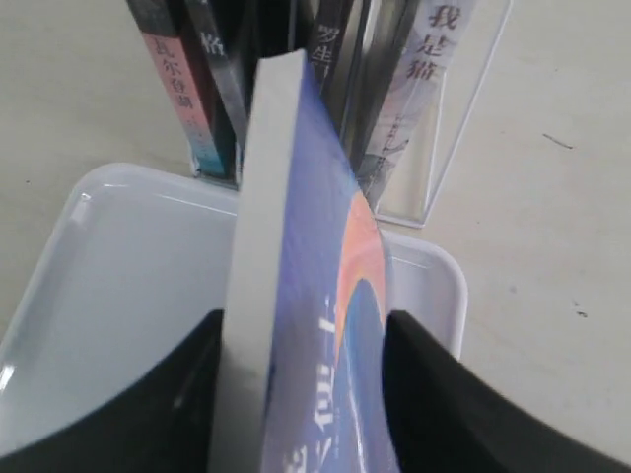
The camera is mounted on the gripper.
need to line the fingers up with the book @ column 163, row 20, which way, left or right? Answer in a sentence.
To reach the book @ column 163, row 20, the hand has to go left.
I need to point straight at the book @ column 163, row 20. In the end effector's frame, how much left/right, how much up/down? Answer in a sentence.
The in-plane displacement from the gripper axis to the book @ column 163, row 20 amounts to 5.7 centimetres left and 7.7 centimetres up.
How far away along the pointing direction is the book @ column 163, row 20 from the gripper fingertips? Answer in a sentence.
Along the tool axis, the book @ column 163, row 20 sits beyond the tool tip by 10.5 centimetres.
